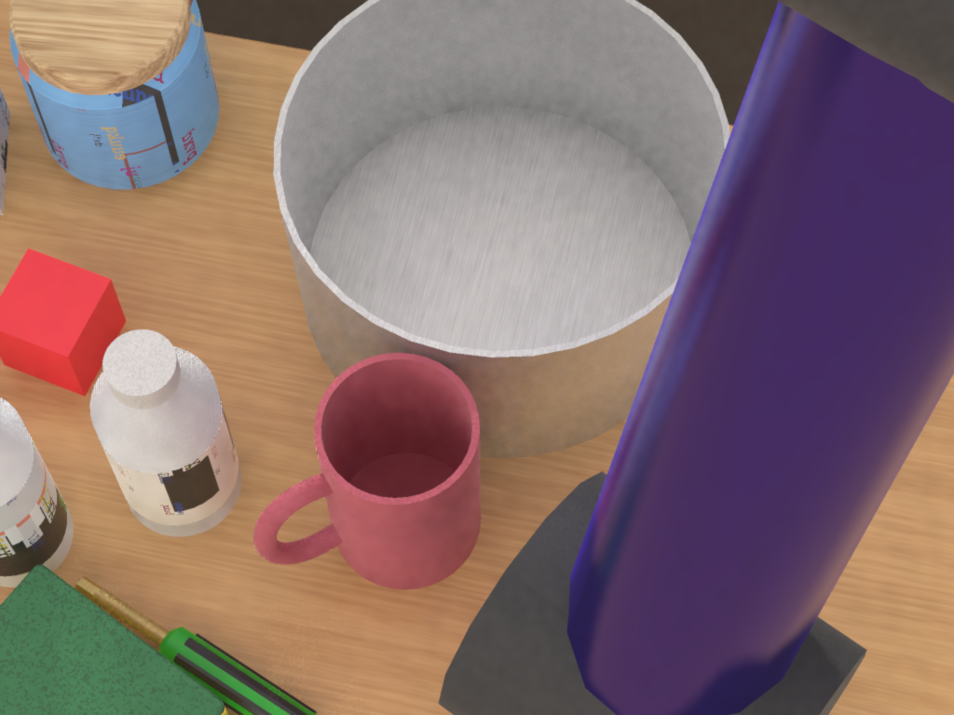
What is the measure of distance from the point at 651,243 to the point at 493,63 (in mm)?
117

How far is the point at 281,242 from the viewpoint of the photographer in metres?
0.989

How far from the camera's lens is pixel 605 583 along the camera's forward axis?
2.060 feet

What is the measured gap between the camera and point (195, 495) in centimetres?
88.5

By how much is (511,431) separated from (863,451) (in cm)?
38.4

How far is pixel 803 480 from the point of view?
0.543 metres

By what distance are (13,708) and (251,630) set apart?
110mm

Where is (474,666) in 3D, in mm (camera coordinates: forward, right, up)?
(679, -1, -104)

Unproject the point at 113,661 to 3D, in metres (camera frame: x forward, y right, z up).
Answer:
(0.864, -0.156, -0.130)

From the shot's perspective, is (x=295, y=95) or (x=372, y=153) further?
(x=372, y=153)

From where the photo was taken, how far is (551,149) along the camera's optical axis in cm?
100.7

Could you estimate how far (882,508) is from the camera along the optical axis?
927 millimetres

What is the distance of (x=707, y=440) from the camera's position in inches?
21.58

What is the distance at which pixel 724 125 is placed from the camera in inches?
34.72

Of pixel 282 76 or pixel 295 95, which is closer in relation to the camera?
pixel 295 95

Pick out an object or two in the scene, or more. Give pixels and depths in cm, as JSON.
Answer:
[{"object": "mug", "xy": [392, 453], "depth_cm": 93.5}, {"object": "pot", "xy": [499, 199], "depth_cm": 99.4}]

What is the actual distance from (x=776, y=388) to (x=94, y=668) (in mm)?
439
